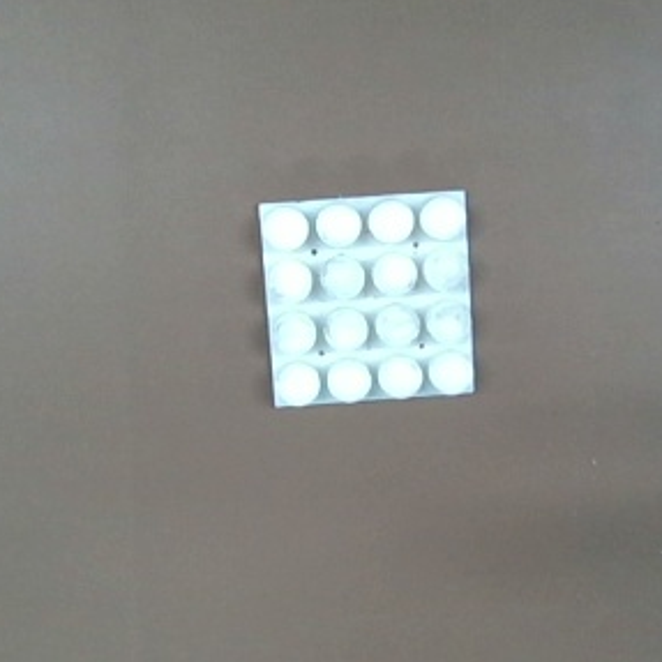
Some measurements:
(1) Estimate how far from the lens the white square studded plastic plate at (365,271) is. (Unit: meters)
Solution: The camera is 0.554m from the white square studded plastic plate at (365,271).
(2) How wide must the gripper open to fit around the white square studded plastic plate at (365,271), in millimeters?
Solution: Looks like 125mm.
